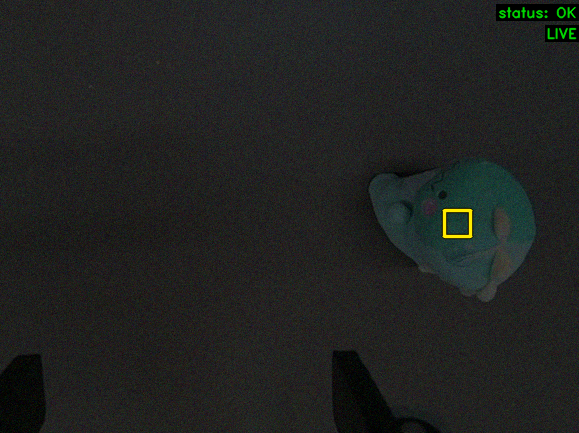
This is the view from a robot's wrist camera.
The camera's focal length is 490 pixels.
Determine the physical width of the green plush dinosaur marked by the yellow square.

Around 13.9cm.

